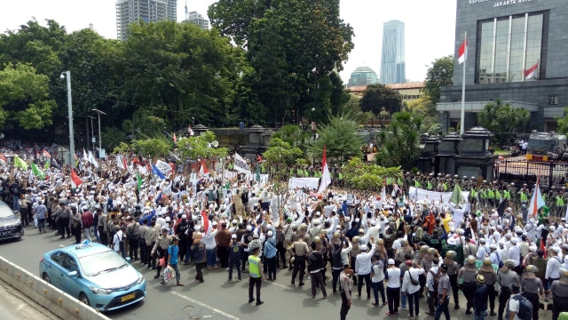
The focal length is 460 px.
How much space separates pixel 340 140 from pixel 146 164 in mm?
11016

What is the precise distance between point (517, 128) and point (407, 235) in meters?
37.6

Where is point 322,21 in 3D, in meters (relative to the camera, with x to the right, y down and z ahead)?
(3.68, -13.16, 43.94)

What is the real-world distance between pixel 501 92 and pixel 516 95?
153 centimetres

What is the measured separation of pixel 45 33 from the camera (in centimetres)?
5012

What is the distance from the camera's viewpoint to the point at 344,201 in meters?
16.5

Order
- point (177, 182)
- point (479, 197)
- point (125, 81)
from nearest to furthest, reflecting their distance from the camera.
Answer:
1. point (479, 197)
2. point (177, 182)
3. point (125, 81)

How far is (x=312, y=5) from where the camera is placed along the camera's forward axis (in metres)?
45.0

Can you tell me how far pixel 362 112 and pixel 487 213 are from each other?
59.9m

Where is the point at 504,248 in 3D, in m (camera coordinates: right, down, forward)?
(5.03, 2.01, 10.50)

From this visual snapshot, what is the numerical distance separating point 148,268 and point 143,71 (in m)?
30.5

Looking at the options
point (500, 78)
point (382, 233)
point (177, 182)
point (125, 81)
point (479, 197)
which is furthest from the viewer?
point (500, 78)

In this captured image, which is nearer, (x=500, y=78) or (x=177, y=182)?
(x=177, y=182)

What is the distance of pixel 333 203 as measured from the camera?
16219 mm

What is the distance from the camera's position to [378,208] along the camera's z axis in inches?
605

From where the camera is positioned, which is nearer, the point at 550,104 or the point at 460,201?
the point at 460,201

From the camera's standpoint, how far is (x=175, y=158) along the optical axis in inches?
1113

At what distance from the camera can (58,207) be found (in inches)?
661

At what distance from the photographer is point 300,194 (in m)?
17.0

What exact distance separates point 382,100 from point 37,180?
194 ft

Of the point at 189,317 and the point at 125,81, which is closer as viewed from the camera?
the point at 189,317

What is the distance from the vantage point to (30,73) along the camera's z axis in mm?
41844

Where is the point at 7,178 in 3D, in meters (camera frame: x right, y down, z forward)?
(-14.55, 0.96, 24.25)
